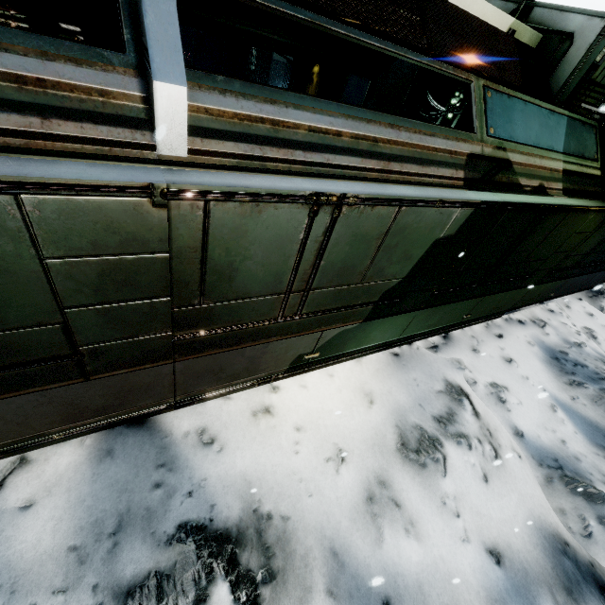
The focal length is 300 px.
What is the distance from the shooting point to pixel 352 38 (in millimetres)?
2658

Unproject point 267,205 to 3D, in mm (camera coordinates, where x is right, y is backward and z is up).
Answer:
(-249, -2182, 699)

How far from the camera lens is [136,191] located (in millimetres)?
1736

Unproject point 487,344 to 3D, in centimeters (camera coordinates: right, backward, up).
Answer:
(388, -635, -88)

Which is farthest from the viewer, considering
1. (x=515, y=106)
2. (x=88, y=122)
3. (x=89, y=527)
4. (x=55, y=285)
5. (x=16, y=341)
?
(x=515, y=106)

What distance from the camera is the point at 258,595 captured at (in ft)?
8.55

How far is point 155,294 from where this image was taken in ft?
7.61

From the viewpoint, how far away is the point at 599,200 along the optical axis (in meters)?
5.22

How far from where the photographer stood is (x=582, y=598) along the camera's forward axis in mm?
3619

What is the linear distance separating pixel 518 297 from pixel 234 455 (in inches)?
259

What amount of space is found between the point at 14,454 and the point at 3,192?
2872 millimetres

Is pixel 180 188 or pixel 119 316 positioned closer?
pixel 180 188

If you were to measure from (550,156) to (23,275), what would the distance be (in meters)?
6.25

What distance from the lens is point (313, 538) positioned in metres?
3.19

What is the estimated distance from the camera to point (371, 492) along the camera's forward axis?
3678 millimetres

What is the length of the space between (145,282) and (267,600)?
9.51ft

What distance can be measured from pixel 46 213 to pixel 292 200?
4.81 feet

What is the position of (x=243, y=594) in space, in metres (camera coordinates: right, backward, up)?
(-0.49, -2.52, -2.43)

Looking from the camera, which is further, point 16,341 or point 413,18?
point 413,18

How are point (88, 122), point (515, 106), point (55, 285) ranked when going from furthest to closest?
point (515, 106) → point (55, 285) → point (88, 122)

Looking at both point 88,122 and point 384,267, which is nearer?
point 88,122

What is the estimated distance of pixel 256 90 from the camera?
223 cm

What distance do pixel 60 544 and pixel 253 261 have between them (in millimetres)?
3026
